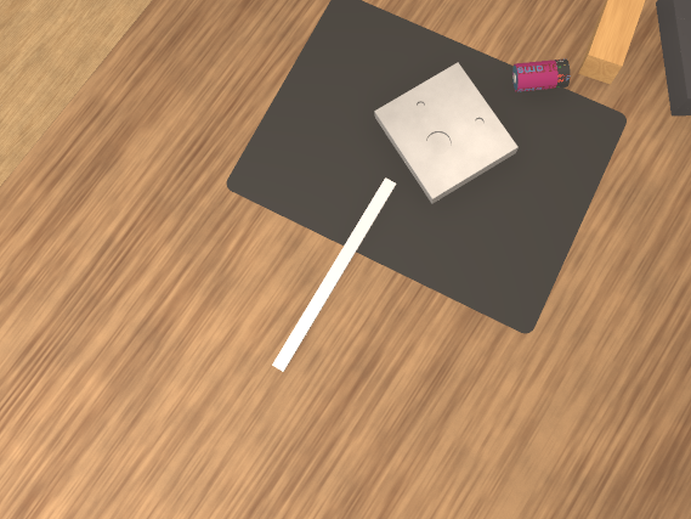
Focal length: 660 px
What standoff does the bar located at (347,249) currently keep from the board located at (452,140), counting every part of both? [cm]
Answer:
2.3
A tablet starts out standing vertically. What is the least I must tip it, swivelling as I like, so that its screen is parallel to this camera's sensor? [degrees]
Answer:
77
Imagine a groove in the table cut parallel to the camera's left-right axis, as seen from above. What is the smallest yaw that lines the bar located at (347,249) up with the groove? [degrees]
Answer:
59
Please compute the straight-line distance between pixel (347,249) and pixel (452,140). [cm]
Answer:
17.5
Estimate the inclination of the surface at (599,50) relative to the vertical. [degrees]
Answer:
89
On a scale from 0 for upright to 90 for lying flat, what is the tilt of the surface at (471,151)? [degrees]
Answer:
90
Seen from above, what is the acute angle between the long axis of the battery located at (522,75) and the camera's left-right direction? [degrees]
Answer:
4
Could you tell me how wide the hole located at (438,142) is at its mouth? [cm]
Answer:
2.9
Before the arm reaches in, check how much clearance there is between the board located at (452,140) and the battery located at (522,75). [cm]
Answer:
4.0
